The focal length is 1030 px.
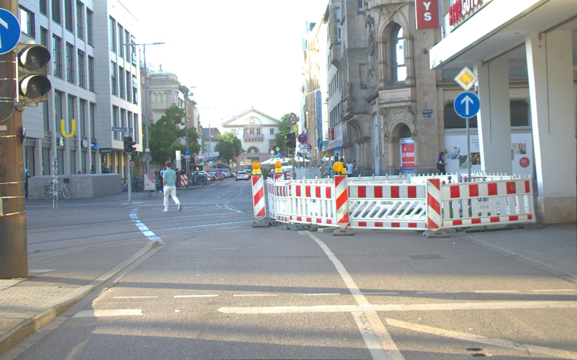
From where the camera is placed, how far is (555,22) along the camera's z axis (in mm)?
20278

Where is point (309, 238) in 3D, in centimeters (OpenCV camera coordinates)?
(45, 124, 2055)

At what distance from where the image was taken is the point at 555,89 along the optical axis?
2182 cm

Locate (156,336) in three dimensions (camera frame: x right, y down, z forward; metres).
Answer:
(-1.14, 1.41, 9.06)

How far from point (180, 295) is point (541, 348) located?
4.92 metres

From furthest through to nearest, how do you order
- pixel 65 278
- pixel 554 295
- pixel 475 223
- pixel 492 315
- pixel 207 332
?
pixel 475 223 → pixel 65 278 → pixel 554 295 → pixel 492 315 → pixel 207 332

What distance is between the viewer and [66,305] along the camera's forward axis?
10740 mm

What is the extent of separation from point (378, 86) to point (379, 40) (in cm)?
513

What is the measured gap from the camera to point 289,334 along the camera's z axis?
30.0 feet

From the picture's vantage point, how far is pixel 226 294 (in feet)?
39.2

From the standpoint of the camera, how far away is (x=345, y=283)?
509 inches

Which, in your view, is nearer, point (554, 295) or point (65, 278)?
point (554, 295)

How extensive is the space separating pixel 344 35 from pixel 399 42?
2546 centimetres

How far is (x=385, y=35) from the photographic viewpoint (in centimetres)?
5237

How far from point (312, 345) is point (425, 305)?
252 cm

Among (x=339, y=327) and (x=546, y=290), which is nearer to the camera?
(x=339, y=327)

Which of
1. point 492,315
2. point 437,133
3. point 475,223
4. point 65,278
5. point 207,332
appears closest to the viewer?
point 207,332

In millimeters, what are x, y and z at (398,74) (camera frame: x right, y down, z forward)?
(5724, -5161, 52500)

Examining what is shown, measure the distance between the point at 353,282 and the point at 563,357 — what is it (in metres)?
5.10

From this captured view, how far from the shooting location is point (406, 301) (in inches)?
441

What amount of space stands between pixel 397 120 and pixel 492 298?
41477mm

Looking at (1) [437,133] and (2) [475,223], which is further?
(1) [437,133]

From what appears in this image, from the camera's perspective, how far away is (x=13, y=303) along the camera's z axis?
35.3 ft
